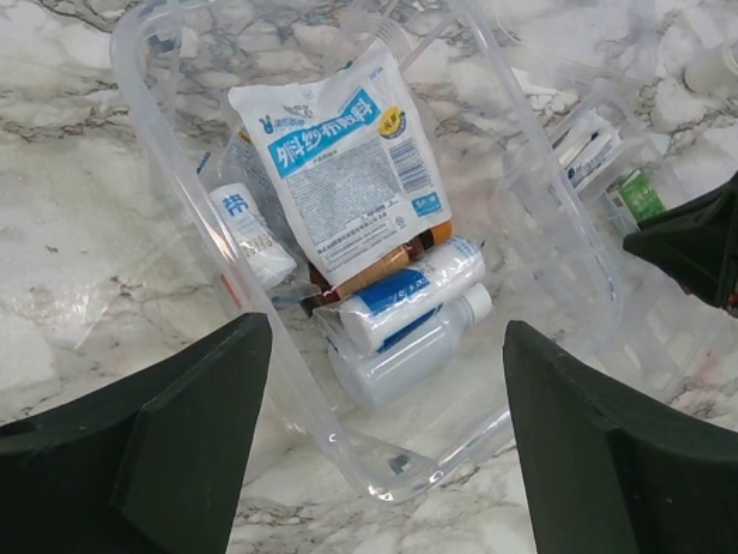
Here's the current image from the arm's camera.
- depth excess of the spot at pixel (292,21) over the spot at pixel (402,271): 6.3 cm
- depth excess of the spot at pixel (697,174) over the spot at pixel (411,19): 8.5 cm
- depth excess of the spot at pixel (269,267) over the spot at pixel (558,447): 17.6 cm
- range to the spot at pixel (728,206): 30.5 cm
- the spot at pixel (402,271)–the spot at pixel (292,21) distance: 18.7 cm
